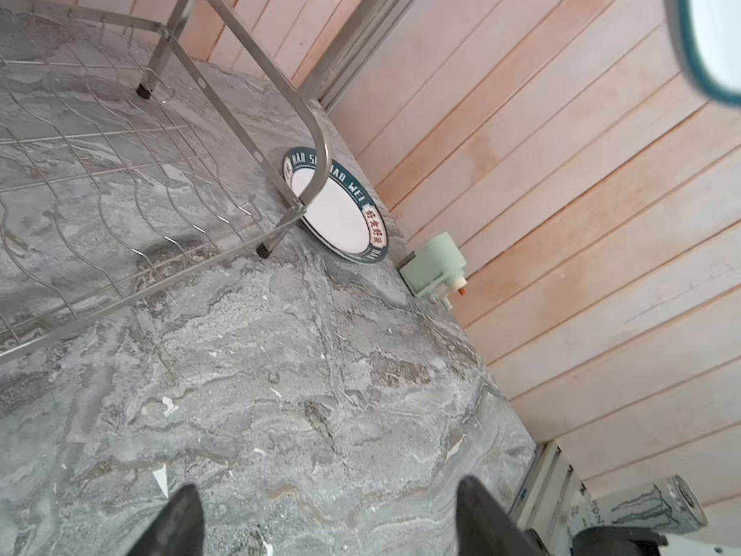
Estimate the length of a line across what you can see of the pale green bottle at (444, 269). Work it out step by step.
True size ~ 9.1 cm
Edge pixels: (414, 295), (463, 255)
Size in pixels = sqrt((463 - 414)**2 + (295 - 255)**2) = 63 px
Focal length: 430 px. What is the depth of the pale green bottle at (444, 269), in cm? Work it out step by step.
Distance from the camera = focal length * true size / size in pixels = 430 * 9.1 / 63 = 62.1 cm
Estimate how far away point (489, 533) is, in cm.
7.6
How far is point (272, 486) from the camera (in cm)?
34.8
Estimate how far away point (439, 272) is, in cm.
64.2
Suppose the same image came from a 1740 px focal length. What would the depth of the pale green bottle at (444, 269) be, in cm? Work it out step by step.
Distance from the camera = focal length * true size / size in pixels = 1740 * 9.1 / 63 = 251.3 cm
